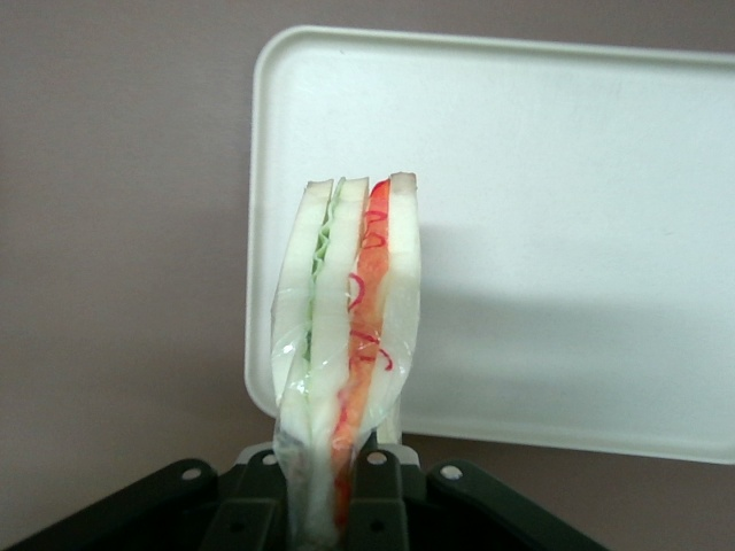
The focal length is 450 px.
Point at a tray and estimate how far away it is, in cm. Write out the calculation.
Pixel: (551, 230)
Opposite edges: (482, 439), (509, 42)
Span in pixels = sqrt((509 - 482)**2 + (439 - 42)**2) = 398 px
True span ~ 27.3 cm
Depth = focal length * true span / span in pixels = 450 * 27.3 / 398 = 30.9 cm
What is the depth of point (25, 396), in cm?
34.7
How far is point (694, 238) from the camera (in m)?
0.296
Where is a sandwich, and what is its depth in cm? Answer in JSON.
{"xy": [345, 343], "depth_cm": 14.2}
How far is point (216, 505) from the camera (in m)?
0.106
